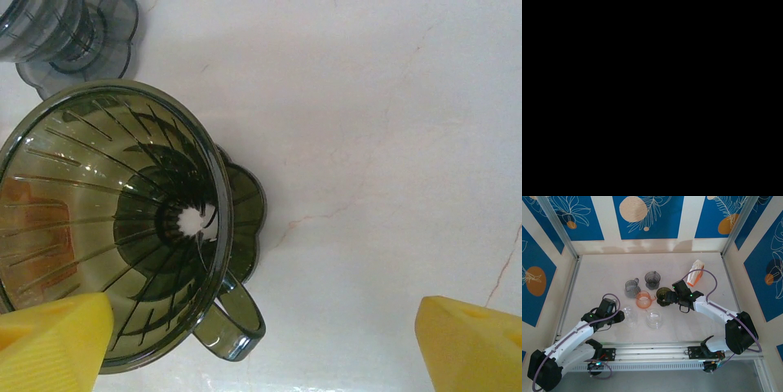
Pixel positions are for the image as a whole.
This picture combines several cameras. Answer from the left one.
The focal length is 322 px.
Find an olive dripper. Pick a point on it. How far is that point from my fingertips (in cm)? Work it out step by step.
Where the fingertips would meet: at (264, 310), depth ≈ 9.4 cm
Olive dripper: at (115, 221), depth ≈ 16.4 cm
Forward = object depth - fingertip depth = 16.4 - 9.4 = 7.0 cm
Right of the fingertips ≈ -7.5 cm
Down from the fingertips ≈ -2.0 cm
Total distance = √(forward² + right² + down²) = √(7.0² + (-7.5)² + (-2.0)²) = 10.5 cm
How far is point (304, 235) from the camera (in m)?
0.179
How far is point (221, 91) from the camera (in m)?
0.198
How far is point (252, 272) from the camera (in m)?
0.178
